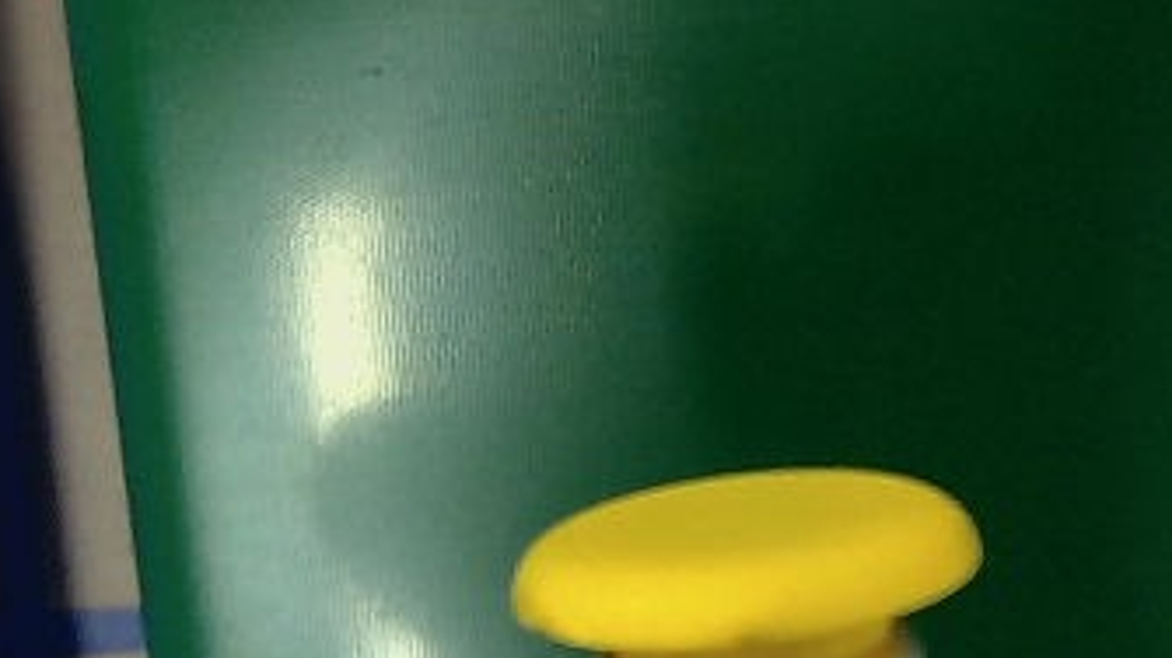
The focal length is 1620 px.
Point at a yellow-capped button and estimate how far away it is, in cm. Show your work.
Position in the image: (760, 582)
Opposite edges: (515, 595), (969, 576)
Size in the image = √((969 - 515)² + (595 - 576)²) = 454 px
Real size ≈ 4.2 cm
Distance = focal length × real size / size in the image = 1620 × 4.2 / 454 = 15.0 cm
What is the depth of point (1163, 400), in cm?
26.4
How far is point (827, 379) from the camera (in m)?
0.265
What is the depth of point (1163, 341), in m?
0.262
